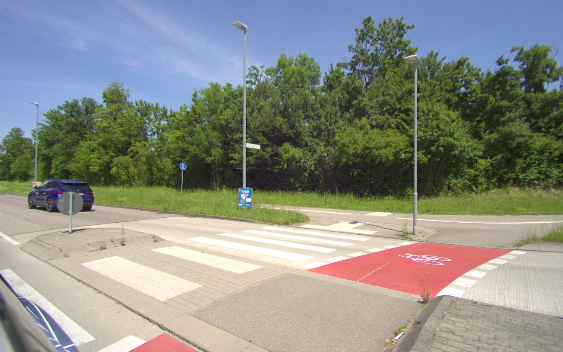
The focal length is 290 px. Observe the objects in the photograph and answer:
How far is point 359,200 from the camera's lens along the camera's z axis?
17519 mm

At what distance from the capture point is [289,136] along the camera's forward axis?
23.0 metres

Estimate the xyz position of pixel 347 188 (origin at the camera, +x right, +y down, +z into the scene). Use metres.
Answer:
(5.41, 0.99, 22.32)

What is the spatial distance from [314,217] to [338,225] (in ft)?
7.55

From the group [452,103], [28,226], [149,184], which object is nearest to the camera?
[28,226]

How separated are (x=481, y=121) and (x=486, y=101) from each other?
4.45ft

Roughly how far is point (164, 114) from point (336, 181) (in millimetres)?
33912

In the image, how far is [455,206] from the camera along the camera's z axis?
583 inches

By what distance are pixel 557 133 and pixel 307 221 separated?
18.3m

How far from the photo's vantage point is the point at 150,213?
52.5 feet

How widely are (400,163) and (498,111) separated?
7.16m

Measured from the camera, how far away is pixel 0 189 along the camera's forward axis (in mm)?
35460

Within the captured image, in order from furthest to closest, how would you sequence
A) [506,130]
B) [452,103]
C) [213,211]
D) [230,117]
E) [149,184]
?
[149,184] → [230,117] → [452,103] → [506,130] → [213,211]

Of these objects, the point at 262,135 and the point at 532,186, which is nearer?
the point at 532,186

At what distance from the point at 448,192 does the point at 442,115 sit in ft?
15.7

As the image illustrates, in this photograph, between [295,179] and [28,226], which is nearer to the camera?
[28,226]

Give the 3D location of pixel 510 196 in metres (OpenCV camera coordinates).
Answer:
(13.80, 1.21, 17.33)

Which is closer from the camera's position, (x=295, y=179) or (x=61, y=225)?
(x=61, y=225)

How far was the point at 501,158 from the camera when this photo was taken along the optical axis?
17.6 m

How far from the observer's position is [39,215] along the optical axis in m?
13.0

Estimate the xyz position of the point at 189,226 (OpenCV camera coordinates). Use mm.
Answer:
(-3156, 1782, 10527)

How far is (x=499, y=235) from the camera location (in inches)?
336

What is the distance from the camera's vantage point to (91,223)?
36.4 feet
